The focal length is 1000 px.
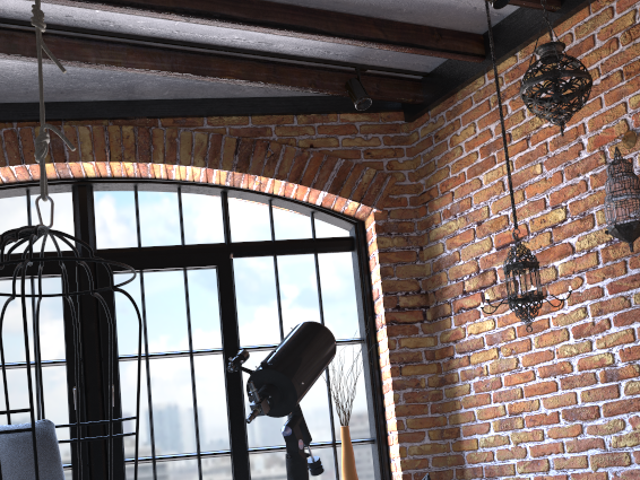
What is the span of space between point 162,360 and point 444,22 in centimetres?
3890

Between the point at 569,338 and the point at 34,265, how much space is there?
8.61 feet

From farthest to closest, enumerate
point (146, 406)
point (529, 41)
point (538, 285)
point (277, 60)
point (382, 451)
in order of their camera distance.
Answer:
point (146, 406) → point (382, 451) → point (277, 60) → point (529, 41) → point (538, 285)

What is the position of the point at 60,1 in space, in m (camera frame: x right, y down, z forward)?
(-0.95, -0.87, 3.75)

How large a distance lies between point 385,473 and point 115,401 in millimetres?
1392

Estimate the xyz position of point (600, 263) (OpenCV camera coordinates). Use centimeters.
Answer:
(112, 10, 399)

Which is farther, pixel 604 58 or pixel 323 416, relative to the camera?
pixel 323 416

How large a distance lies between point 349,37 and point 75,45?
1150mm

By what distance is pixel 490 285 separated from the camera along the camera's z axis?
4.61 m

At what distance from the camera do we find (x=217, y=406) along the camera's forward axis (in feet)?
138

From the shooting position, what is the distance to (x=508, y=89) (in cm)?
454

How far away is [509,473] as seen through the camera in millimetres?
4428

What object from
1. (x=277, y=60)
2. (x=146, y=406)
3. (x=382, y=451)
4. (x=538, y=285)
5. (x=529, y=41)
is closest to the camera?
(x=538, y=285)

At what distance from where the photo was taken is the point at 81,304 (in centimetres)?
501

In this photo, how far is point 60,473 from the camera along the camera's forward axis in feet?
11.3

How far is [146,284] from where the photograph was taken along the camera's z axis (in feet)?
141

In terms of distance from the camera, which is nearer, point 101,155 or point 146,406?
point 101,155

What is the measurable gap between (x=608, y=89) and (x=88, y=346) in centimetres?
271

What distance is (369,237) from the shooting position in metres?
5.22

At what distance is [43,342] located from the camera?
136ft

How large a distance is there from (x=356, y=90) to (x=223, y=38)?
70 cm

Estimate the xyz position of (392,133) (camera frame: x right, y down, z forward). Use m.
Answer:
(0.38, -0.55, 5.24)
